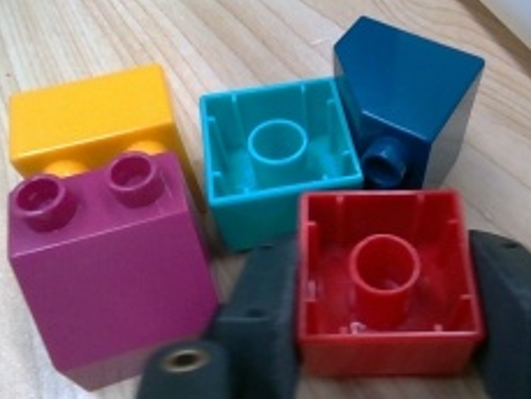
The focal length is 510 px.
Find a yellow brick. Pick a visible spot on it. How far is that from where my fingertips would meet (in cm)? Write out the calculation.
Where the fingertips would meet: at (382, 266), depth ≈ 11.2 cm
Yellow brick: at (89, 117), depth ≈ 10.2 cm
Ahead = object depth - fingertip depth = 10.2 - 11.2 = -1.0 cm
Right of the fingertips ≈ -6.0 cm
Down from the fingertips ≈ -3.1 cm
Distance = √(ahead² + right² + down²) = √((-1.0)² + (-6.0)² + (-3.1)²) = 6.8 cm
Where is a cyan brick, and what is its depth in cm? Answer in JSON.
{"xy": [279, 156], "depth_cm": 11.5}
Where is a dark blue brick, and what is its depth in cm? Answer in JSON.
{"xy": [409, 91], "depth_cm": 10.4}
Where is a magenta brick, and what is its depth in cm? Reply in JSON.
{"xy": [105, 277], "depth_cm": 8.8}
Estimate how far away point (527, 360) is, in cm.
6.9
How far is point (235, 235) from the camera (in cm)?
10.6
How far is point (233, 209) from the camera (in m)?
0.102
